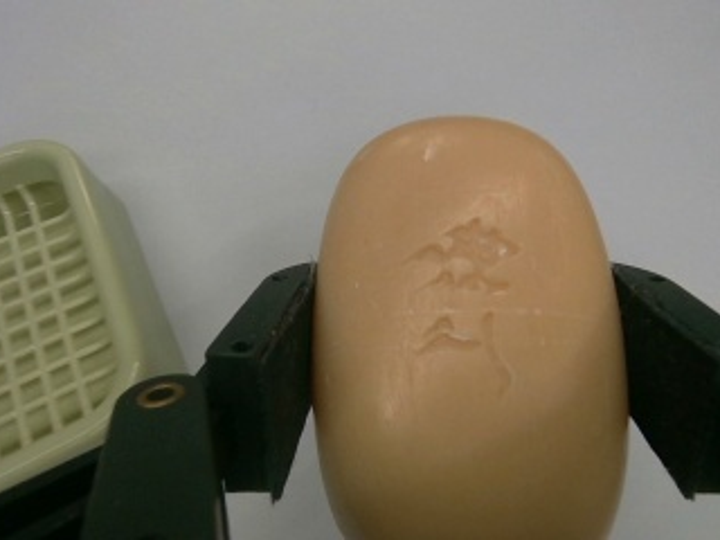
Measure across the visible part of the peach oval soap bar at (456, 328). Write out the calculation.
True size ~ 5.2 cm
Opposite edges: (316, 328), (619, 328)
Size in the image = 619 - 316 = 303 px
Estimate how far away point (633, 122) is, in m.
0.228
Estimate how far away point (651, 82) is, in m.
0.242
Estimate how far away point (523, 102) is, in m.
0.234
